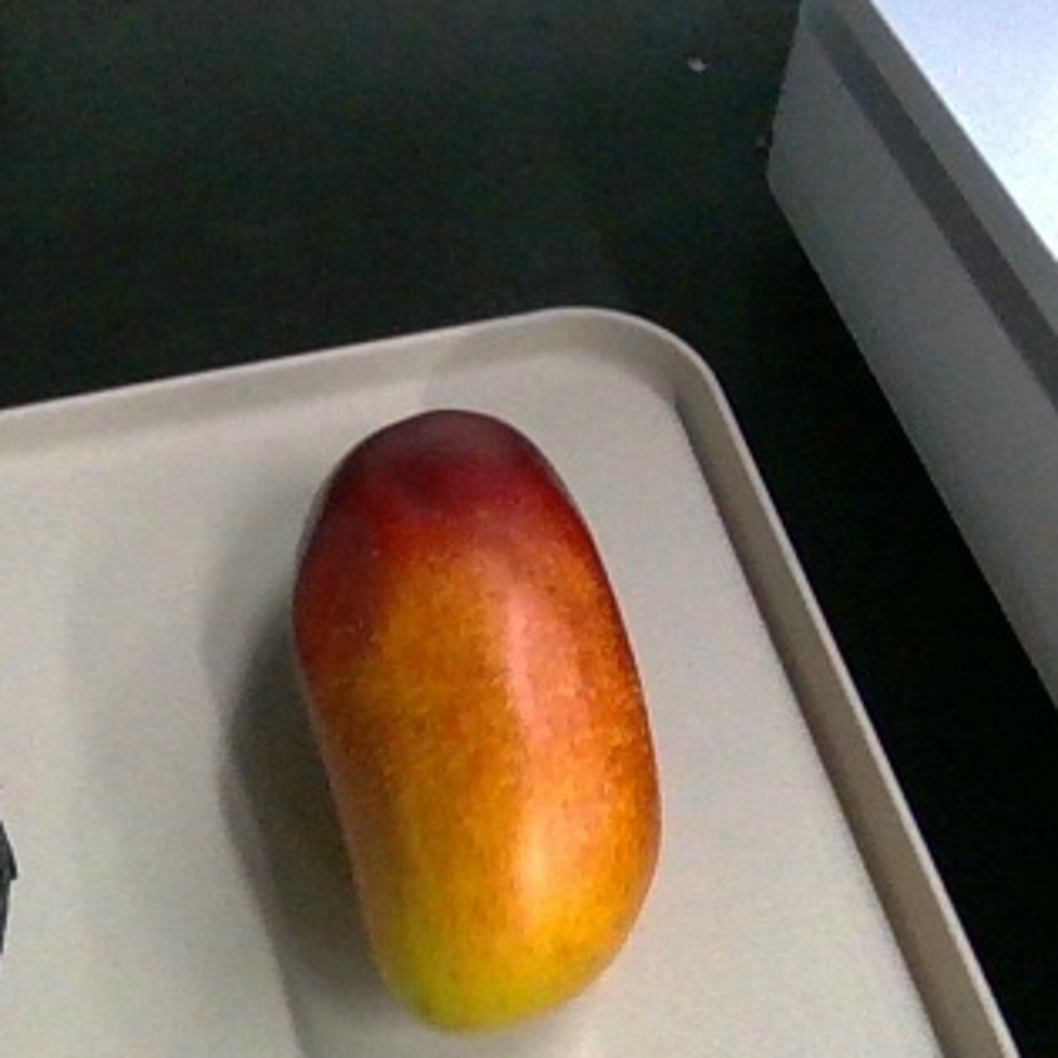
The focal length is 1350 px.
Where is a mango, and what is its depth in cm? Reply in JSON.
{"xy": [478, 717], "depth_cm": 21.8}
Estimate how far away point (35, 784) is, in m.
0.277
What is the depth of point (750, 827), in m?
0.260
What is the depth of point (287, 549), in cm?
30.9
